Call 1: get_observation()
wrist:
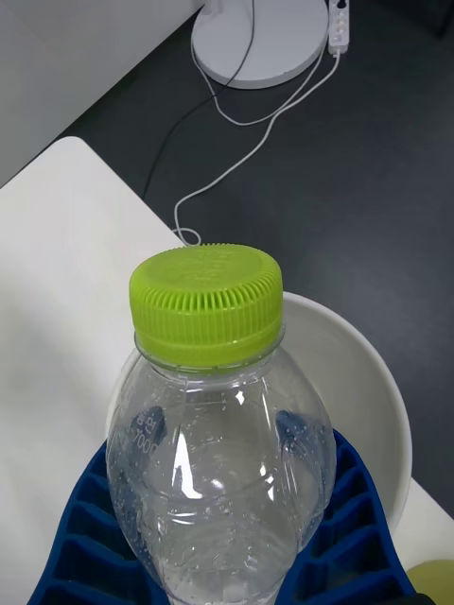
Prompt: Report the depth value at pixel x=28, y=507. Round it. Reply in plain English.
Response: Pixel x=28, y=507 lies at roughly 0.5 metres from the camera.

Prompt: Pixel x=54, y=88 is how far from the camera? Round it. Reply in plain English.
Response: Looking through the camera, pixel x=54, y=88 is about 1.4 metres away.

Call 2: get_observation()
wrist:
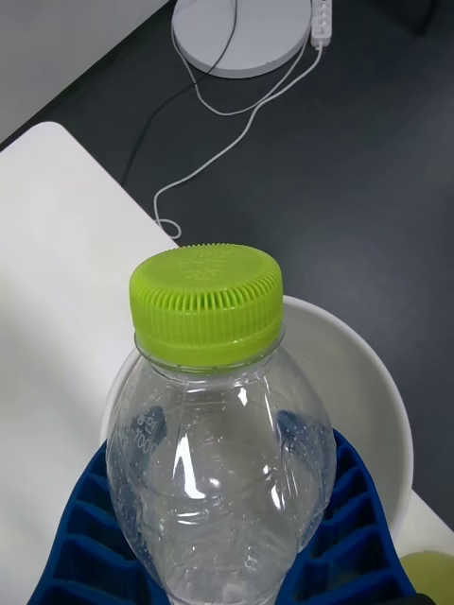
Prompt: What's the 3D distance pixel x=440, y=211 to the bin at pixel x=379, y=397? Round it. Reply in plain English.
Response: The vector from pixel x=440, y=211 to the bin at pixel x=379, y=397 has a length of 1.2 metres.

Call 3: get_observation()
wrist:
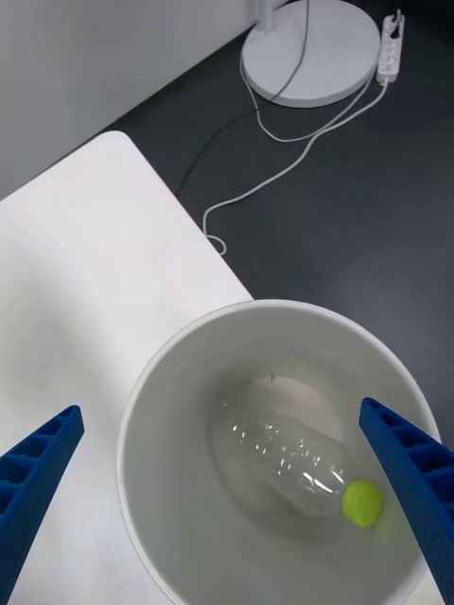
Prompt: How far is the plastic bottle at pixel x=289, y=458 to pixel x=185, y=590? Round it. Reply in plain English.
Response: From the plastic bottle at pixel x=289, y=458 to pixel x=185, y=590 it is 0.2 metres.

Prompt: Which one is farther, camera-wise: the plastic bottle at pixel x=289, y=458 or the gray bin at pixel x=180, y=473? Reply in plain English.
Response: Between the plastic bottle at pixel x=289, y=458 and the gray bin at pixel x=180, y=473, the more distant from the lens is the plastic bottle.

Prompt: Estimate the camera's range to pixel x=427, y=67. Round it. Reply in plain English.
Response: Measured from the camera, pixel x=427, y=67 is 1.5 metres away.

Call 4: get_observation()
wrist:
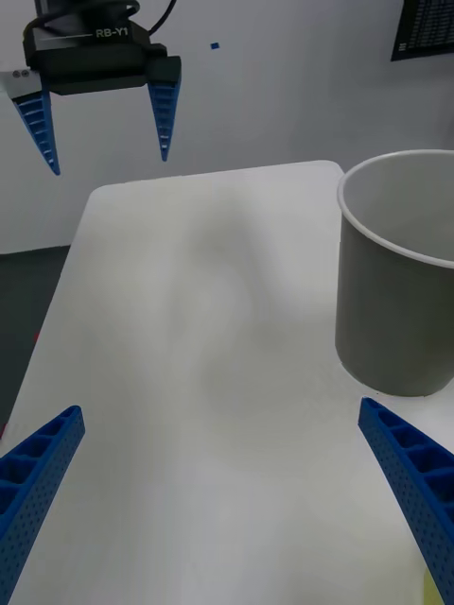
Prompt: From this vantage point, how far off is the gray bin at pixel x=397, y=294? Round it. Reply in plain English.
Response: The estimated depth of the gray bin at pixel x=397, y=294 from the camera is 0.3 metres.

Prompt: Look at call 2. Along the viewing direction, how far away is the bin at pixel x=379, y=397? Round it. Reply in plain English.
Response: The bin at pixel x=379, y=397 is at a depth of 0.3 metres.

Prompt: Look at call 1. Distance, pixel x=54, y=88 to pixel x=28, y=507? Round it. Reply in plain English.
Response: The distance from pixel x=54, y=88 to pixel x=28, y=507 is 1.5 metres.

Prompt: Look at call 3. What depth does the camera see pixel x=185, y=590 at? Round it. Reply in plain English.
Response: The distance from the camera to pixel x=185, y=590 is 0.2 metres.

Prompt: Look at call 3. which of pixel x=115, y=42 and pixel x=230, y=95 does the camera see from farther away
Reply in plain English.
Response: Of the pair pixel x=115, y=42 and pixel x=230, y=95, the one farther out is pixel x=230, y=95.

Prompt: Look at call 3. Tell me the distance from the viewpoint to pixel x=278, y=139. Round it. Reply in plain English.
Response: The z-distance from the camera to pixel x=278, y=139 is 1.5 metres.

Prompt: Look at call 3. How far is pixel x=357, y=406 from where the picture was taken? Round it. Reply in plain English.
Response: From where the picture was taken, pixel x=357, y=406 is about 0.3 metres away.

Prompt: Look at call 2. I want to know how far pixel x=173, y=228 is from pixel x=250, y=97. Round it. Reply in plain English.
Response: Taking depth into account, pixel x=173, y=228 and pixel x=250, y=97 are 0.6 metres apart.

